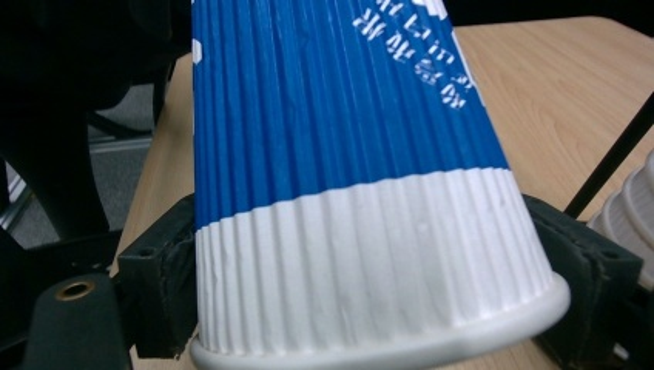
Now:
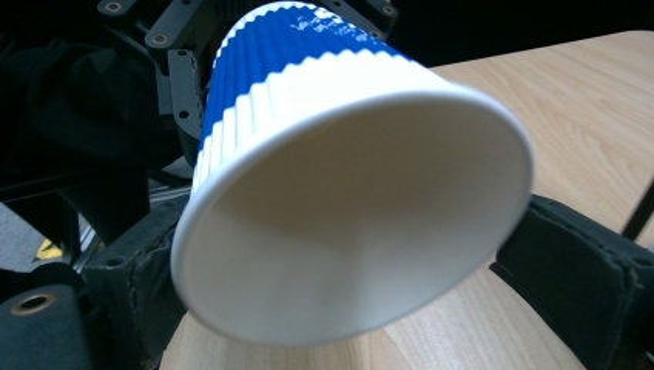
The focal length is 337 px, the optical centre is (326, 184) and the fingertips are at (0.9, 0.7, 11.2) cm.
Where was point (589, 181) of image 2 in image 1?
[542, 156]
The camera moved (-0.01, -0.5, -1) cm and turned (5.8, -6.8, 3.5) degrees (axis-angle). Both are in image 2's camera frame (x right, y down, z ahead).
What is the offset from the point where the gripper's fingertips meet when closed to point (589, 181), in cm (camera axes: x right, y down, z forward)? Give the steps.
Same point in image 1: (542, 156)
Lens distortion: small, but there's too little parallax to triangulate reliably
Depth ≈ 26.1 cm
Right of the camera ≈ 20.7 cm
Down from the camera ≈ -0.3 cm
From the fingertips = (right, down, depth) - fingertips = (20.7, -0.3, 26.1) - (0.9, 0.7, 11.2) = (19.8, -1.0, 14.9) cm
Between the fingers? no
